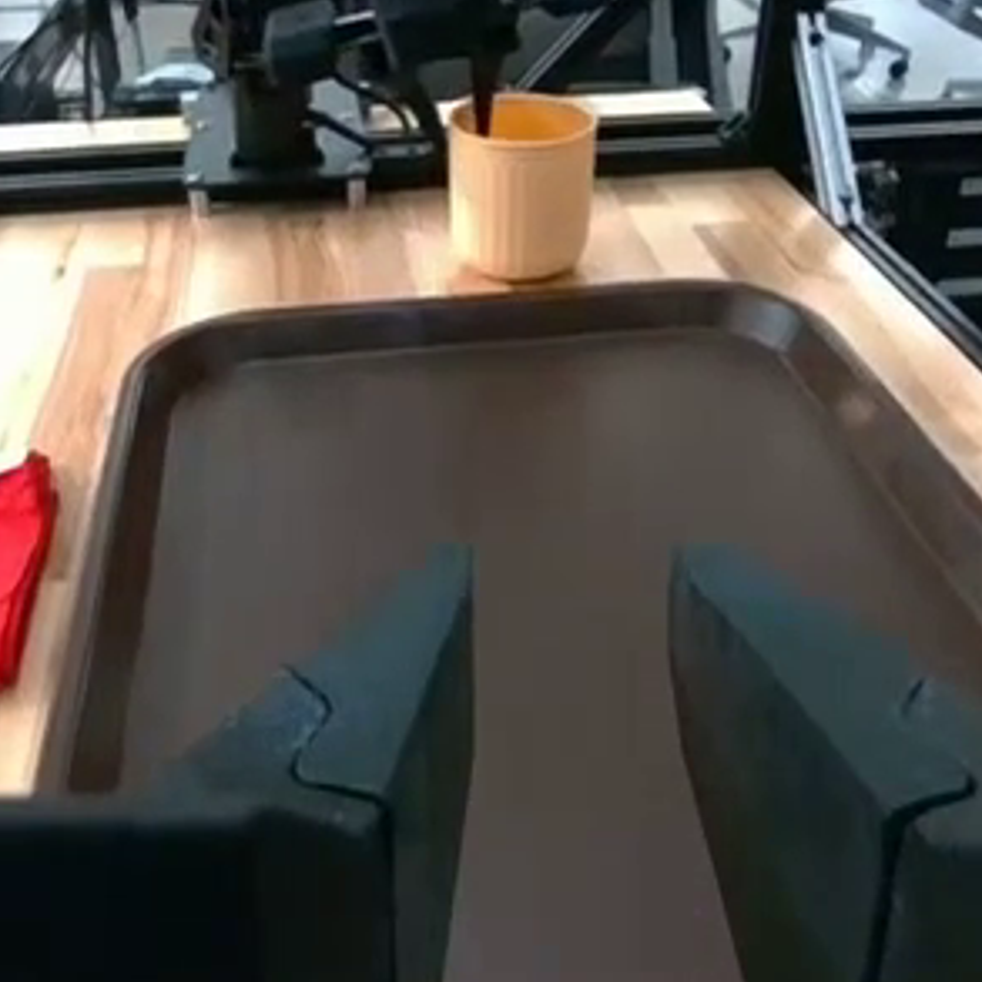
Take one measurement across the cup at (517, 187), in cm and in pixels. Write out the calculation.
Physical size: about 8.1 cm
Edges: (450, 187), (591, 187)
Apparent size = 591 - 450 = 141 px
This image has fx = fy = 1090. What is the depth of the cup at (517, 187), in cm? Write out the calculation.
Distance from the camera = focal length * physical size / apparent size = 1090 * 8.1 / 141 = 62.6 cm
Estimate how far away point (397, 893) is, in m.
0.06
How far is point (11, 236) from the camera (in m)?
0.70
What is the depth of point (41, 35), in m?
1.99
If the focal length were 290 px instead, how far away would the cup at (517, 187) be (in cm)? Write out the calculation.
Distance from the camera = focal length * physical size / apparent size = 290 * 8.1 / 141 = 16.7 cm
